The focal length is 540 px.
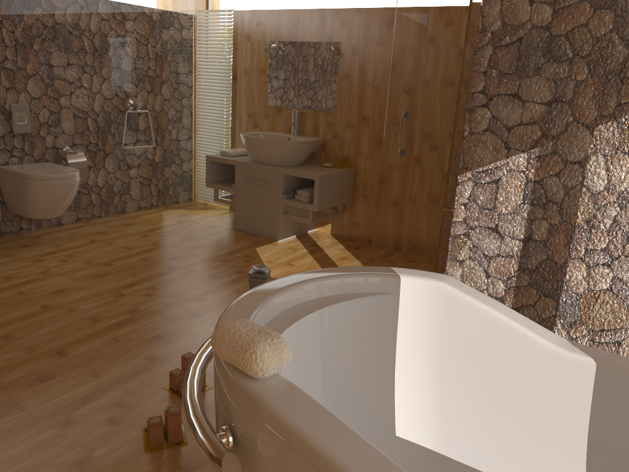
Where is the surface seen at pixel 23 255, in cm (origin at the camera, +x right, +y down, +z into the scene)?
(-190, 13, 356)

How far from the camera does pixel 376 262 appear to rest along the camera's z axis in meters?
3.46

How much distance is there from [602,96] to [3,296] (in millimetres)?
3045

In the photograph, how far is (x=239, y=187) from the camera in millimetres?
4352

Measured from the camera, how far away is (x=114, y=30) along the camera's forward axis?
429cm

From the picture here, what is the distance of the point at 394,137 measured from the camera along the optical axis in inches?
128

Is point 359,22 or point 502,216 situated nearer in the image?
point 502,216

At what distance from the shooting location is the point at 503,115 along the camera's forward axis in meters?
2.37

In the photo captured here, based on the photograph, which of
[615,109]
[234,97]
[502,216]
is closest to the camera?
[615,109]

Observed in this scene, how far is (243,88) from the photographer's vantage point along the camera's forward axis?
4.77 metres

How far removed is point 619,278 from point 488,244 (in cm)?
54

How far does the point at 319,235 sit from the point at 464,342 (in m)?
2.97

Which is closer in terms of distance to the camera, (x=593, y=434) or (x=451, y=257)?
(x=593, y=434)

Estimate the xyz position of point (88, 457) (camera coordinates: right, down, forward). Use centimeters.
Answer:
(-73, 72, 177)

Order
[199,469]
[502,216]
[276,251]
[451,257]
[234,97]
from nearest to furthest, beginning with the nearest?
[199,469] → [502,216] → [451,257] → [276,251] → [234,97]

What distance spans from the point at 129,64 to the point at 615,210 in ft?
12.4

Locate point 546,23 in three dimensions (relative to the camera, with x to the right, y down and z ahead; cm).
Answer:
(94, -86, 220)

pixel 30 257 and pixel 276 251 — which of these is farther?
pixel 276 251

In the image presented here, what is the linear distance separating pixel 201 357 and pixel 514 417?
87 centimetres

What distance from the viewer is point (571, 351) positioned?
1404 millimetres

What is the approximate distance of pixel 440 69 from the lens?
3201 millimetres

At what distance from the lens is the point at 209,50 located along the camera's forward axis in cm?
492

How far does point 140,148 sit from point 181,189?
2.04 feet
